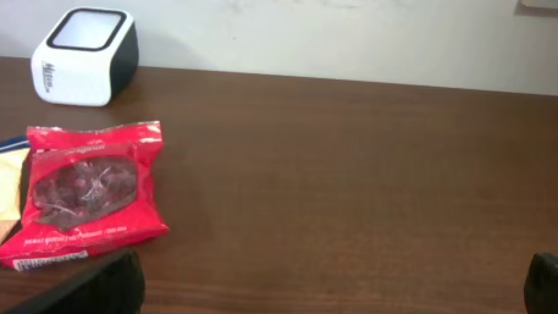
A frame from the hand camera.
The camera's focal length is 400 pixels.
<question>Does the packet at <89, 209> lie on the left-hand or right-hand side of the gripper?
a. left b. right</question>
<answer>a. left</answer>
<question>Depth of the packet at <89, 209> from the viewer?
a. 296 mm b. 153 mm</question>
<answer>a. 296 mm</answer>
